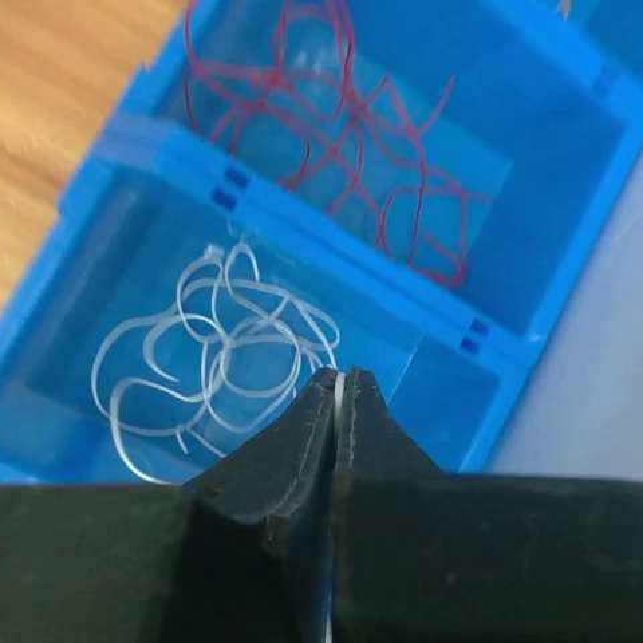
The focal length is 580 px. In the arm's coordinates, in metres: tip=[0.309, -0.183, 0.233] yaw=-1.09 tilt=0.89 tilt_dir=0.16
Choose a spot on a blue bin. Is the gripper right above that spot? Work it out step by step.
Blue bin: at (165, 220)
Spot straight below the gripper: (226, 334)
Error right in the image ≈ -0.034 m
Error up in the image ≈ 0.069 m
Image right, in the arm's axes = (cos(yaw), sin(yaw)) = (cos(-1.09), sin(-1.09)) = (0.462, -0.887)
Image up, in the arm's axes = (-sin(yaw), cos(yaw)) = (0.887, 0.462)
Move = error right × image right + error up × image up = -0.034 × (0.462, -0.887) + 0.069 × (0.887, 0.462) = (0.045, 0.062) m
Target = tip + move = (0.309, -0.183) + (0.045, 0.062) = (0.354, -0.121) m
Length of the move = √(0.045² + 0.062²) = 0.077 m
Lined up (within 0.02 m)? 0.077 ≥ 0.02, so no
